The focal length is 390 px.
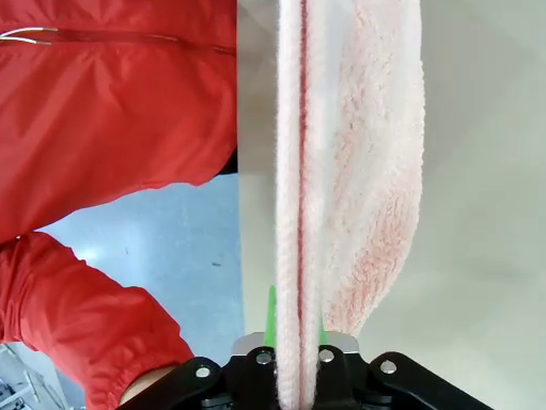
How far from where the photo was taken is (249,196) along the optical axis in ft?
1.980

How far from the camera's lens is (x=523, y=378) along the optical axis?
0.454 m

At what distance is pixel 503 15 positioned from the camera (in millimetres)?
383

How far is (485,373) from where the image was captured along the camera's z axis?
0.482 metres

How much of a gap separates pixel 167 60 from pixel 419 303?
18.67 inches

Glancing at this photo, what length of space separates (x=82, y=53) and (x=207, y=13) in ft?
0.706

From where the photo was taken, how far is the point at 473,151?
1.443ft

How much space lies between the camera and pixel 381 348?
1.810ft

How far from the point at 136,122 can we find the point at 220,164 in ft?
0.706

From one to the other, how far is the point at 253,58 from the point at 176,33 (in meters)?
0.131

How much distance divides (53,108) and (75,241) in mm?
2301

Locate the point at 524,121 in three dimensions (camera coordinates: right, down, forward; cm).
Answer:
(30.9, -10.5, 40.2)

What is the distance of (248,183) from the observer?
60.0 centimetres

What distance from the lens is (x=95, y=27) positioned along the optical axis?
372 millimetres

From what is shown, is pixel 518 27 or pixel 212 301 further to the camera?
pixel 212 301

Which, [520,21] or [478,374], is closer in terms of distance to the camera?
[520,21]

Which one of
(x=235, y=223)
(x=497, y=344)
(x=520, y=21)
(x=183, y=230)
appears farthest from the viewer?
(x=183, y=230)

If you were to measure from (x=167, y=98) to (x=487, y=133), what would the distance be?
411mm

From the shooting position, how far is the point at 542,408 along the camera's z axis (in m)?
0.443

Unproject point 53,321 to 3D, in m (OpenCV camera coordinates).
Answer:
(-0.238, 0.125, 0.360)

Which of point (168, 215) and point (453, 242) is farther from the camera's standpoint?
point (168, 215)

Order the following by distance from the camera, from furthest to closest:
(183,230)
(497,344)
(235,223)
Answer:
(183,230) > (235,223) > (497,344)

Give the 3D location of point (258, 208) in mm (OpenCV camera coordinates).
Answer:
(-23, 6, 601)
